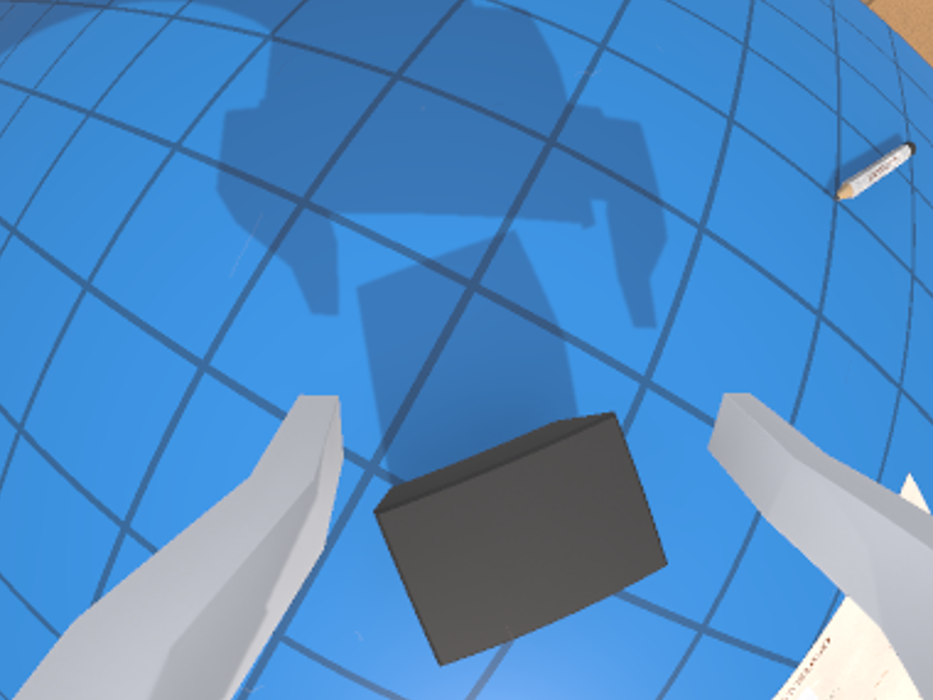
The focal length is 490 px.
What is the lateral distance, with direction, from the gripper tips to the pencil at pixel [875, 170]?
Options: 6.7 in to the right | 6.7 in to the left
6.7 in to the right
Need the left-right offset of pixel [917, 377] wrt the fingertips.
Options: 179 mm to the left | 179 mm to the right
179 mm to the right
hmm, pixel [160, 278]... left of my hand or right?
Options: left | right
left
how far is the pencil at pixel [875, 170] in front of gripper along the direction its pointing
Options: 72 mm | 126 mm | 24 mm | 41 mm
72 mm
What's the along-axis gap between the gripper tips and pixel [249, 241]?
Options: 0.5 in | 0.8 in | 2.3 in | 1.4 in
2.3 in
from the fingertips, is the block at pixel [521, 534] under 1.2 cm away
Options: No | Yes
No
